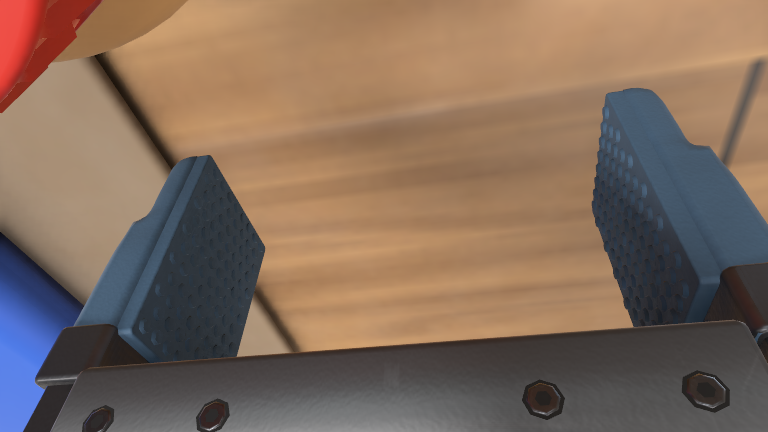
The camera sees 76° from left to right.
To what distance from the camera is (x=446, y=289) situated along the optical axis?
11.14 inches

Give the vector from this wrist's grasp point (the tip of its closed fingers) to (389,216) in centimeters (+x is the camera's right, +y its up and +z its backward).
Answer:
(-0.4, -0.9, -11.1)

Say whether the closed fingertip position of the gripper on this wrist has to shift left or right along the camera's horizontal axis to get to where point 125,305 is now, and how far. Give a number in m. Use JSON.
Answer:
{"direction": "left", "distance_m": 0.056}

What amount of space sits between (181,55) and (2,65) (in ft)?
0.514

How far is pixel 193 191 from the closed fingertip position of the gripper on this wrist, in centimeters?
5.3

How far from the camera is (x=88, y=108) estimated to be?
191 millimetres

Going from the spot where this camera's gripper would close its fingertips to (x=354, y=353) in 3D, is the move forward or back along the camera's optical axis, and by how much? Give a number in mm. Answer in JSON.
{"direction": "back", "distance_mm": 62}

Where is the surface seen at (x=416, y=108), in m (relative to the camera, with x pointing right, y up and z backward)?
(0.013, 0.043, -0.197)

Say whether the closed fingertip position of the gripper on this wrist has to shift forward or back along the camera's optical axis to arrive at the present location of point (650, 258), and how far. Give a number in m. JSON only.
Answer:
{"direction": "back", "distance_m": 0.039}

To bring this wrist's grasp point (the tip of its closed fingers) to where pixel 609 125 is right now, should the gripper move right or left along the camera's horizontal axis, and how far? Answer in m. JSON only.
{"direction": "right", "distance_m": 0.043}

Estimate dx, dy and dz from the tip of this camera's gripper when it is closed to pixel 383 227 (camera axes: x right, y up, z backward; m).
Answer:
(-0.007, -0.015, -0.117)

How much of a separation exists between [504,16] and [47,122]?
0.180 meters

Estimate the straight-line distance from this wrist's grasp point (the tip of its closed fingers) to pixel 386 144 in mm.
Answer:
82

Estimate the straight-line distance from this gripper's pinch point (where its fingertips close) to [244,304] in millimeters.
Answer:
55

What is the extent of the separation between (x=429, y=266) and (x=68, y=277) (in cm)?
19.8

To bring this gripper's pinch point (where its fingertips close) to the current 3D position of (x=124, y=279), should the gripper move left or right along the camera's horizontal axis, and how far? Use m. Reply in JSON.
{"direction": "left", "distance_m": 0.058}

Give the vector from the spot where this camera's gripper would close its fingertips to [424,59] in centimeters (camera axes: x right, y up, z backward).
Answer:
(0.9, 4.9, -5.0)

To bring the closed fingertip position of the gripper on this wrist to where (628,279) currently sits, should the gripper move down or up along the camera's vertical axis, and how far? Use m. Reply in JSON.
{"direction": "down", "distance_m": 0.023}

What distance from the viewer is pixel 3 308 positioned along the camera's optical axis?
24.6 cm

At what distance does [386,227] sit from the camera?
24.7 cm
